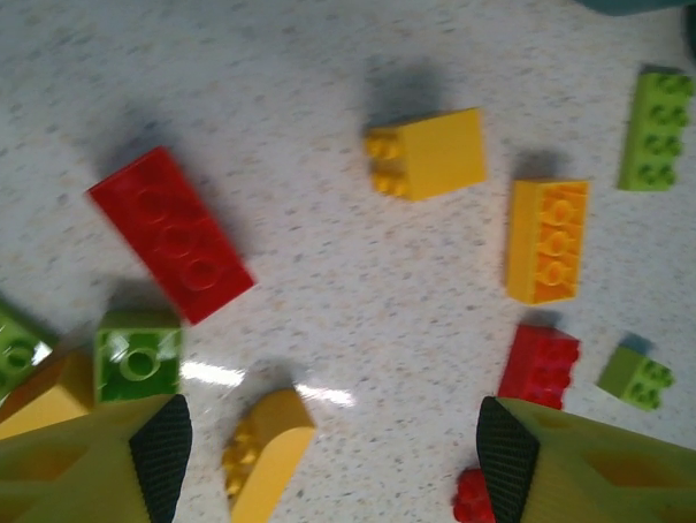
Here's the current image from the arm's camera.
> whats the distance to the small green brick @ <139, 359> from the gripper fingers
(in millimetres) A rough figure will do.
112 mm
> Need depth of the red oblong brick @ <173, 233> from the camera. (in millimetres) A rough figure will do.
167 mm
> What is the distance that the fingertips are from the yellow sloped brick @ <266, 452>? (in millimetres) A rough figure will do.
114 mm
> Tell me the sideways distance I'd have to cover to line up with the red oblong brick @ <173, 233>. (in millimetres) A rough figure will do.
left 61 mm
